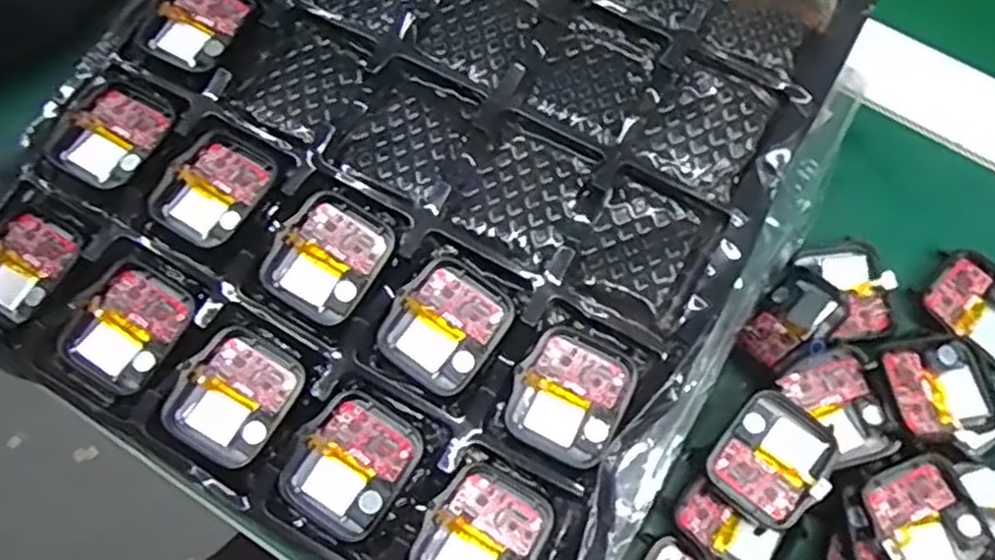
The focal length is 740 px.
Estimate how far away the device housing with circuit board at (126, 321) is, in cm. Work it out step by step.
Opposite edges: (160, 275), (84, 379)
Physical size ≈ 4.5 cm
Size in pixels = √((160 − 84)² + (379 − 275)²) = 129 px
Distance from the camera = focal length × physical size / size in pixels = 740 × 4.5 / 129 = 25.8 cm
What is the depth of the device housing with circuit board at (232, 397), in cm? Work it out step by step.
Opposite edges: (269, 340), (192, 449)
Physical size ≈ 4.5 cm
Size in pixels = √((269 − 192)² + (449 − 340)²) = 133 px
Distance from the camera = focal length × physical size / size in pixels = 740 × 4.5 / 133 = 25.0 cm
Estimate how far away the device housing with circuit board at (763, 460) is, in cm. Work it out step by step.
Opposite edges: (727, 427), (821, 500)
Physical size ≈ 4.3 cm
Size in pixels = √((821 − 727)² + (500 − 427)²) = 119 px
Distance from the camera = focal length × physical size / size in pixels = 740 × 4.3 / 119 = 26.7 cm
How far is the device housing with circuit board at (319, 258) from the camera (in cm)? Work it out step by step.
Opposite edges: (358, 208), (291, 307)
Physical size ≈ 4.2 cm
Size in pixels = √((358 − 291)² + (307 − 208)²) = 120 px
Distance from the camera = focal length × physical size / size in pixels = 740 × 4.2 / 120 = 25.9 cm
